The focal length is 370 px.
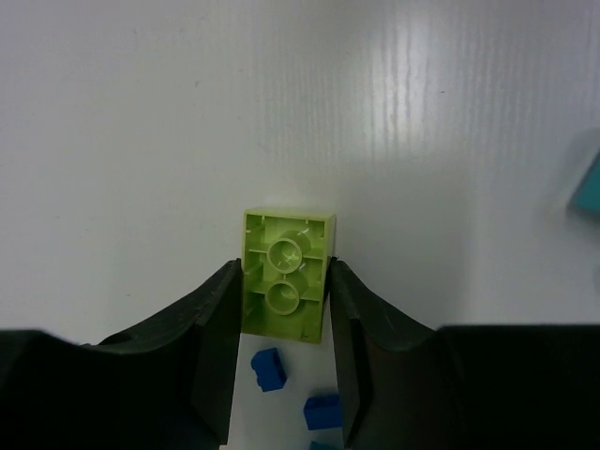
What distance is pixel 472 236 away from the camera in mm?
139

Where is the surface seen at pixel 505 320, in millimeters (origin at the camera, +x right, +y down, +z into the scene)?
(77, 36, 140)

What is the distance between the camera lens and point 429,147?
138 mm

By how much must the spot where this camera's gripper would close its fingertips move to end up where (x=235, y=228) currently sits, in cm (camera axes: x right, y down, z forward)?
(-2.3, -1.7, 1.1)

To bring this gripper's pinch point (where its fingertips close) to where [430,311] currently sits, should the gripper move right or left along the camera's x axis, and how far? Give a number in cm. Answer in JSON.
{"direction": "right", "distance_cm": 5.7}

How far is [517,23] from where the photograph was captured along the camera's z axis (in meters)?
0.126

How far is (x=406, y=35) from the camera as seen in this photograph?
135mm

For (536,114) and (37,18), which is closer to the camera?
(536,114)

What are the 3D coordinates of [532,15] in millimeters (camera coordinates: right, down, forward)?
(79, -72, 125)

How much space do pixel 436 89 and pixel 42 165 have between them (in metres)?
0.184

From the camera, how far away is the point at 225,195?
15.9cm

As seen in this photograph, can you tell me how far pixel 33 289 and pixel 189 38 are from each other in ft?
0.492

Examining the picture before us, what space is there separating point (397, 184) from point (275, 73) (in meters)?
0.066

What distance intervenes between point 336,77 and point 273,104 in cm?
2.7

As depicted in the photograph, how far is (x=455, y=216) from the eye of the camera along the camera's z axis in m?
0.139

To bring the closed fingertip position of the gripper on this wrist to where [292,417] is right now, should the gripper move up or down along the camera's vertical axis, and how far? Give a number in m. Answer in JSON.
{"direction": "down", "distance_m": 0.068}

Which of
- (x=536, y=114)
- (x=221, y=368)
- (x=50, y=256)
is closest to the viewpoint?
(x=221, y=368)

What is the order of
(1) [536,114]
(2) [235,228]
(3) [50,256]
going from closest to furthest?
(1) [536,114]
(2) [235,228]
(3) [50,256]

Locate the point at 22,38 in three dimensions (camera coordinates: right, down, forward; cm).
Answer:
(-13.3, -8.8, 17.3)

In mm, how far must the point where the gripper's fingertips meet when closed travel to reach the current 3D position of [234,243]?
28

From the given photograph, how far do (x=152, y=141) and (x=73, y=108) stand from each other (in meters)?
0.045

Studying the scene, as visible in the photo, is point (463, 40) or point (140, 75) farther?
point (140, 75)

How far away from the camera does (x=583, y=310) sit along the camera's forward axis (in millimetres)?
133

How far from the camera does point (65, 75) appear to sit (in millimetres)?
170

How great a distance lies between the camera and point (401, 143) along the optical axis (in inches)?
5.51

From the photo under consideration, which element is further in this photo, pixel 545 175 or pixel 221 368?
pixel 545 175

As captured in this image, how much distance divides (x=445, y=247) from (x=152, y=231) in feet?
0.420
